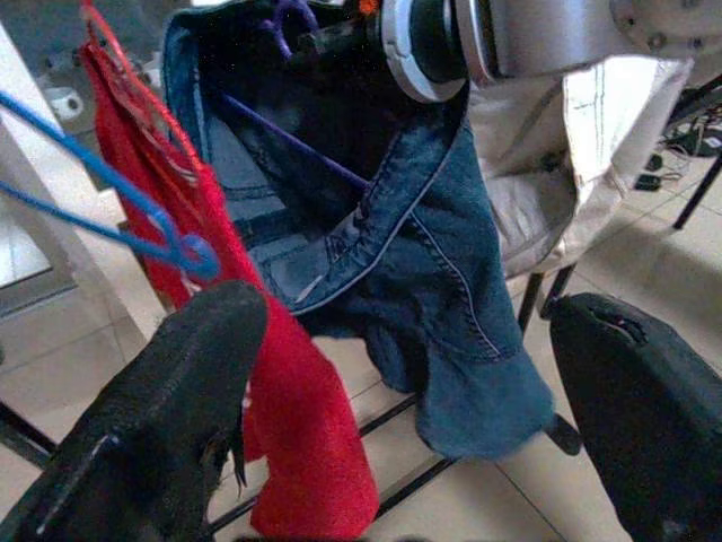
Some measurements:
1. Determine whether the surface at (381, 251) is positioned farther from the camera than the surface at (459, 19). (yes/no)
Yes.
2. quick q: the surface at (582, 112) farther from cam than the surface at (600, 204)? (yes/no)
No.
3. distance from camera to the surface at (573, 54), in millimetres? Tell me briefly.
Roughly 177 millimetres from the viewpoint.
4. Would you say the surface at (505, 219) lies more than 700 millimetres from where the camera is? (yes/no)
No.
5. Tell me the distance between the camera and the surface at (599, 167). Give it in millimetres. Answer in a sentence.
It's 382 millimetres away.
